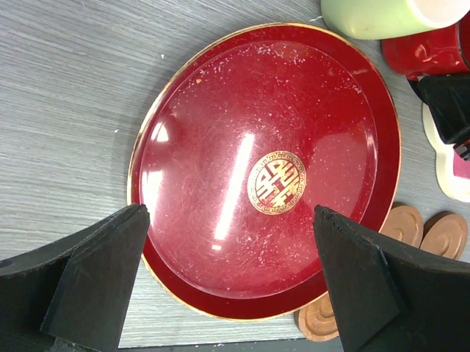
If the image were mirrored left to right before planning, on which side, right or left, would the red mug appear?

left

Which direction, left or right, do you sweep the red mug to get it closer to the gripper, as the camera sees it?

left

